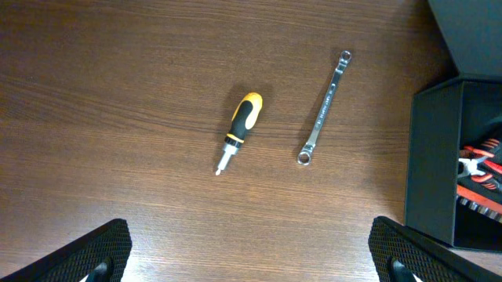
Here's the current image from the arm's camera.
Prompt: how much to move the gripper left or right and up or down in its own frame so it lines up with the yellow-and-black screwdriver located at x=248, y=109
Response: left: 4 mm, down: 34 mm

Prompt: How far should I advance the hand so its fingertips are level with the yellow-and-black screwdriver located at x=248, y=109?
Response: 239 mm

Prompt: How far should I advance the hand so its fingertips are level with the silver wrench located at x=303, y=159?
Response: 232 mm

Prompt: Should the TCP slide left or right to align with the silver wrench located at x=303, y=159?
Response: right

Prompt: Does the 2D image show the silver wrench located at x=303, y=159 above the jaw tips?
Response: yes

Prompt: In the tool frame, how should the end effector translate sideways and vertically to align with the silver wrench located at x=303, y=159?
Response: right: 72 mm, down: 104 mm

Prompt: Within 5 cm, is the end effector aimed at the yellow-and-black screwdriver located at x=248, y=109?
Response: yes

